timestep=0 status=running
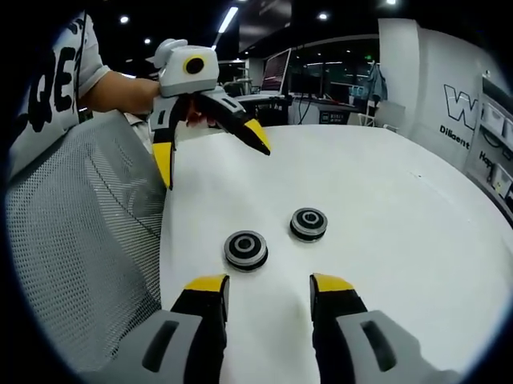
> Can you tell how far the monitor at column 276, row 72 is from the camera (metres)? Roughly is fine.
About 0.64 m
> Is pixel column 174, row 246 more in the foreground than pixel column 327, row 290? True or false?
False
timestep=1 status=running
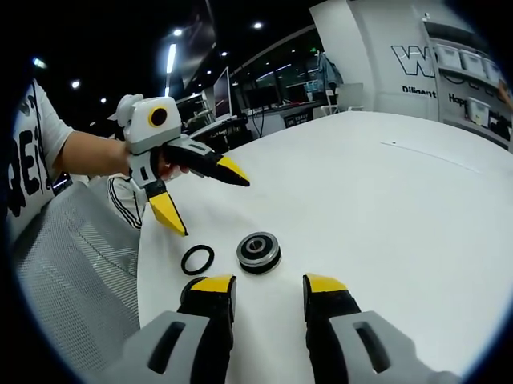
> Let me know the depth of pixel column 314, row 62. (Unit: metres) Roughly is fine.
About 2.54 m
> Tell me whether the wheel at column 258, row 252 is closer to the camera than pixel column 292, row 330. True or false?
False
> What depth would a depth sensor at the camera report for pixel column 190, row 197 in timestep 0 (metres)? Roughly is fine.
About 0.25 m
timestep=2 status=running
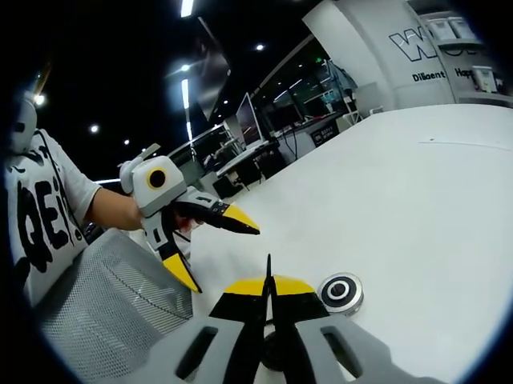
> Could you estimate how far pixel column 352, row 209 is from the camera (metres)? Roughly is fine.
About 0.23 m
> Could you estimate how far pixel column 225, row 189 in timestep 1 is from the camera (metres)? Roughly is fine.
About 0.33 m
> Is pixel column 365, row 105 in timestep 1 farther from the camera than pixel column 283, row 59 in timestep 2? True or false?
False
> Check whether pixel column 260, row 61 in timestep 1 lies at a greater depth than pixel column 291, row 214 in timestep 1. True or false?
True
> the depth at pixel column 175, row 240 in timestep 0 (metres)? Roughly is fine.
About 0.18 m
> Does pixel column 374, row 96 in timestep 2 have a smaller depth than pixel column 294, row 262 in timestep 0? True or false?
False
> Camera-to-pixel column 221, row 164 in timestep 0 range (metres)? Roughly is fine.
About 0.35 m
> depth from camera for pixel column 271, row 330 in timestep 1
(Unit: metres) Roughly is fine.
About 0.10 m
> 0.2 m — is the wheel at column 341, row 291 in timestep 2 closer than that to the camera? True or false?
True
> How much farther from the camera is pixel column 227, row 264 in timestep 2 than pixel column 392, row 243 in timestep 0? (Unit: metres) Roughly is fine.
0.10 m
